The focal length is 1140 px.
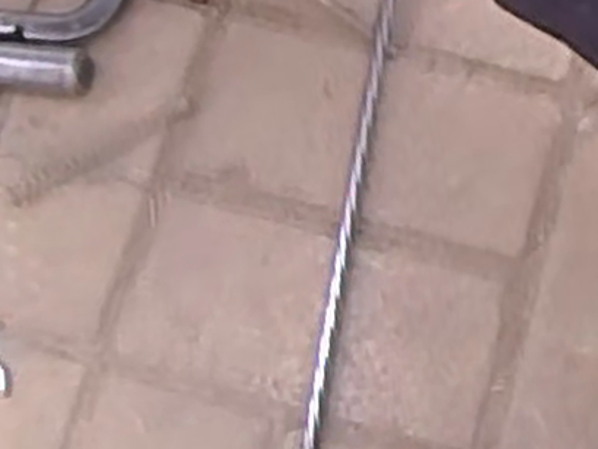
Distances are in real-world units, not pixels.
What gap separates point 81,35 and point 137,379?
18.8 centimetres

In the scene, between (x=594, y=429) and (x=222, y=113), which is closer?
(x=594, y=429)

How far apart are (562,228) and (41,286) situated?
0.916 feet

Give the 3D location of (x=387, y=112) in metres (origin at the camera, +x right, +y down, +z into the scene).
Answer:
(0.049, -0.061, 0.623)

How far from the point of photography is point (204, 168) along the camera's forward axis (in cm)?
62.8

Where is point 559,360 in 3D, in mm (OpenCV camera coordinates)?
(134, 70, 585)

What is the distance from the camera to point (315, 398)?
59.4cm

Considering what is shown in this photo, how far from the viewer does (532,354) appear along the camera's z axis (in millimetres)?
588

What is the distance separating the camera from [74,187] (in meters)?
0.637

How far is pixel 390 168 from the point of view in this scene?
2.018ft

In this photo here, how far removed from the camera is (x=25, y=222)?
25.06 inches

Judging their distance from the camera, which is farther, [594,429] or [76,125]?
[76,125]

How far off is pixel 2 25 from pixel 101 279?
0.152m

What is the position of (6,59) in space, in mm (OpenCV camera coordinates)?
(-158, -90, 634)

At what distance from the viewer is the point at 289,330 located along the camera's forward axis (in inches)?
23.78

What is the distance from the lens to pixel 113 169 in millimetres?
635

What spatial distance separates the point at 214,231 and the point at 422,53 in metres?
0.150

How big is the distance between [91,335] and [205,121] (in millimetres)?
129

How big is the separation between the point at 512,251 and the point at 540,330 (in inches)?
1.72

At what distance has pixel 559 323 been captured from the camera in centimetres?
58.7
